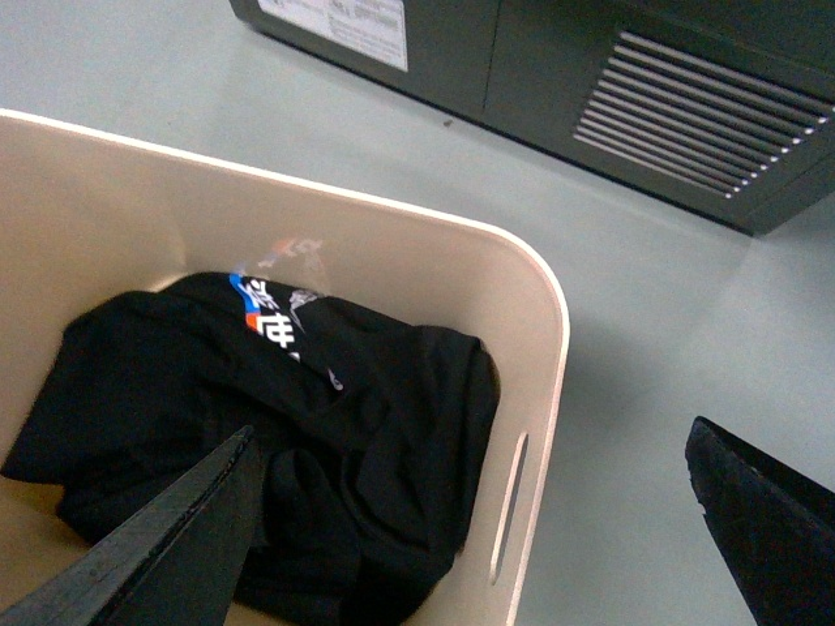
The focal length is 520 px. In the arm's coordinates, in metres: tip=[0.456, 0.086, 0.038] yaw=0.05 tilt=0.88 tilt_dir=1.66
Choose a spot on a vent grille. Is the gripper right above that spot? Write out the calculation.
Vent grille: at (702, 123)
Spot straight below the gripper: (440, 489)
Error right in the picture ≈ 0.199 m
Error up in the picture ≈ 0.266 m
Picture right, in the arm's axes = (cos(yaw), sin(yaw)) = (cos(0.05), sin(0.05)) = (0.999, 0.050)
Picture up, in the arm's axes = (-sin(yaw), cos(yaw)) = (-0.050, 0.999)
Move = error right × picture right + error up × picture up = 0.199 × (0.999, 0.050) + 0.266 × (-0.050, 0.999) = (0.186, 0.276) m
Target = tip + move = (0.456, 0.086) + (0.186, 0.276) = (0.642, 0.362) m
Distance to move = √(0.186² + 0.276²) = 0.333 m
Lined up (within 0.02 m)? 0.333 ≥ 0.02, so no
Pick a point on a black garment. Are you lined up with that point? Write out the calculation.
Black garment: at (369, 407)
Spot straight below the gripper: (440, 489)
Error right in the picture ≈ -0.049 m
Error up in the picture ≈ 0.056 m
Picture right, in the arm's axes = (cos(yaw), sin(yaw)) = (cos(0.05), sin(0.05)) = (0.999, 0.050)
Picture up, in the arm's axes = (-sin(yaw), cos(yaw)) = (-0.050, 0.999)
Move = error right × picture right + error up × picture up = -0.049 × (0.999, 0.050) + 0.056 × (-0.050, 0.999) = (-0.052, 0.053) m
Target = tip + move = (0.456, 0.086) + (-0.052, 0.053) = (0.404, 0.139) m
Distance to move = √((-0.052)² + 0.053²) = 0.074 m
Lined up (within 0.02 m)? 0.074 ≥ 0.02, so no
